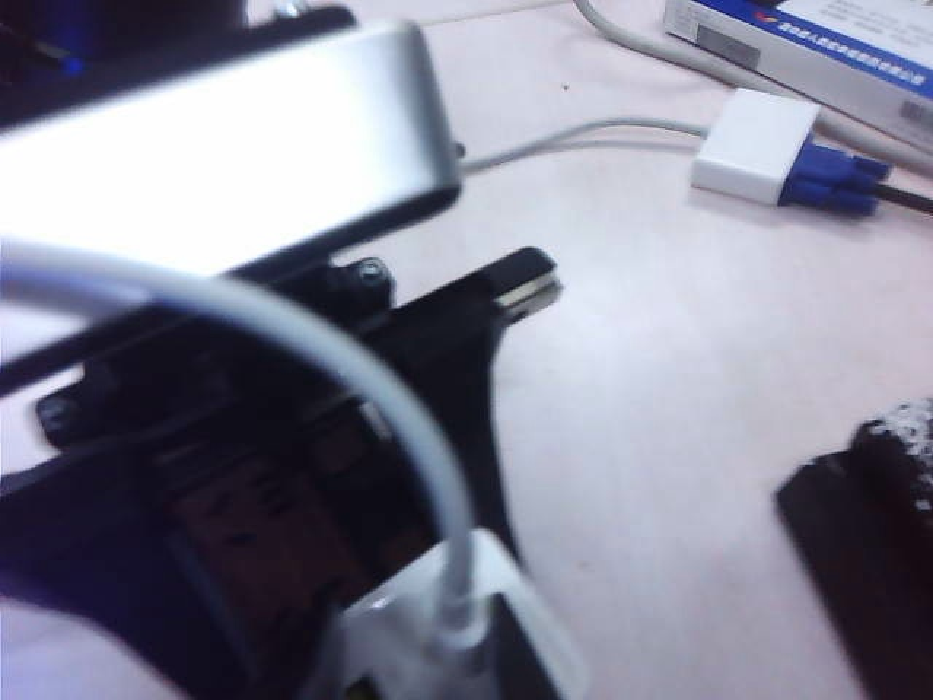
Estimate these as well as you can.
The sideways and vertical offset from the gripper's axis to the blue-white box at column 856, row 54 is 18.5 cm to the right and 3.5 cm up.
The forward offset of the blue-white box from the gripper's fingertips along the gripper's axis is 28.4 cm.
